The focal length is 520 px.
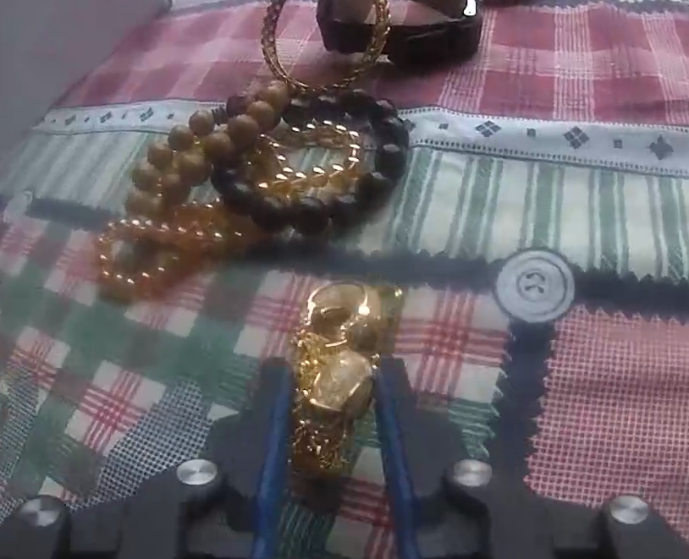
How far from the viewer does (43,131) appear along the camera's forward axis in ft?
0.860

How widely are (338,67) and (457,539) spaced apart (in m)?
0.204

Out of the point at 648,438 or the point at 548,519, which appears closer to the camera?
the point at 548,519

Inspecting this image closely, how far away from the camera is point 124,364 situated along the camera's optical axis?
16.8cm

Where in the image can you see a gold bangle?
[328,23]

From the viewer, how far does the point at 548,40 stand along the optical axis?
0.202 metres

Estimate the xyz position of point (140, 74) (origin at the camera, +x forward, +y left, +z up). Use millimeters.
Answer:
(264, 116, 115)

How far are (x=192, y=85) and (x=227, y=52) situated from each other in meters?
0.027

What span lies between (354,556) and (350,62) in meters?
0.197

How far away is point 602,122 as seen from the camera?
0.169 metres

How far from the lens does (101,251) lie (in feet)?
0.622

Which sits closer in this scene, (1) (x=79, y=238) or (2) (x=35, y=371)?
(2) (x=35, y=371)

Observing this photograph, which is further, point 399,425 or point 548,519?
point 399,425

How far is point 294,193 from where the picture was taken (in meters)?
0.176

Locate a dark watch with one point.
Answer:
(400, 23)

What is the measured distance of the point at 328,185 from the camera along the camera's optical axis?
0.577ft

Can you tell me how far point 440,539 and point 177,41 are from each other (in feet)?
0.960

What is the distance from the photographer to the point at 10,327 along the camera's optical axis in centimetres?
18.8

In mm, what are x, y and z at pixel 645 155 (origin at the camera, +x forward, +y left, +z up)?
(158, -107, 42)
